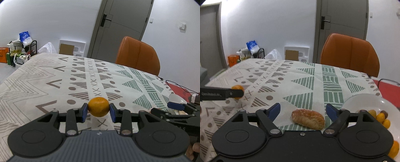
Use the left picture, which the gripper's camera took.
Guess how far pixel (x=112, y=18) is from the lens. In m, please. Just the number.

1.244

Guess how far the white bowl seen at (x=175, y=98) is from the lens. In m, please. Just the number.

0.285

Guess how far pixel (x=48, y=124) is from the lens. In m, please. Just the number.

0.062

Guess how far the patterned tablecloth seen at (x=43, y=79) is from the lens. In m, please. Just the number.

0.224

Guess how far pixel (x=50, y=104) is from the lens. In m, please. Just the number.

0.169

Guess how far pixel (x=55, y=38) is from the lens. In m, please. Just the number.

1.338

